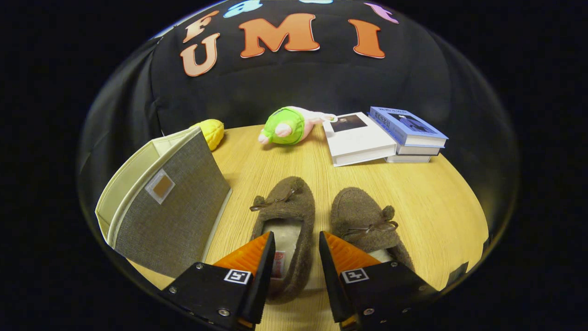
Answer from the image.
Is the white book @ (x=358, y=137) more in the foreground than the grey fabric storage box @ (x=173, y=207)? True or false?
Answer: false
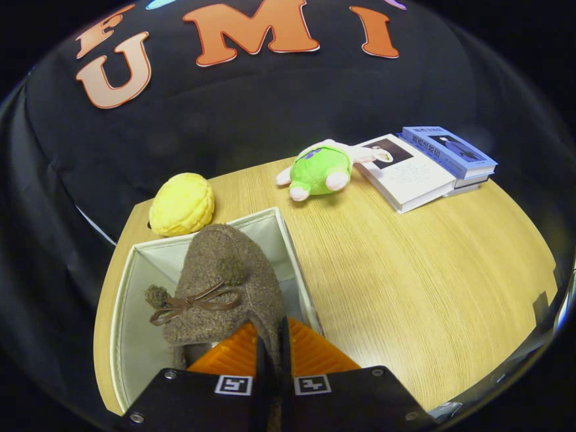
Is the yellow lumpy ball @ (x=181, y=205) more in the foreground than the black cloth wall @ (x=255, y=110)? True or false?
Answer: true
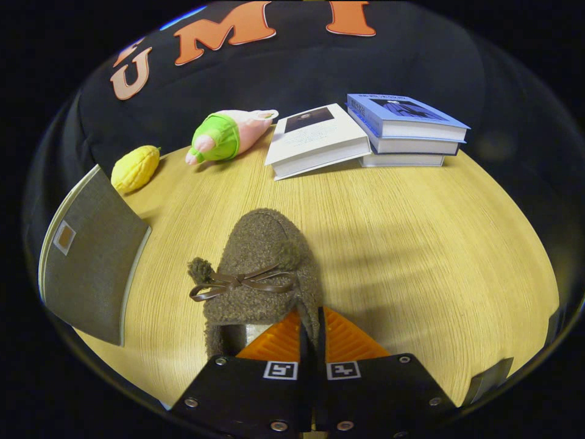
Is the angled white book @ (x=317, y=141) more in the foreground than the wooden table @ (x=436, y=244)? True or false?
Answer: false
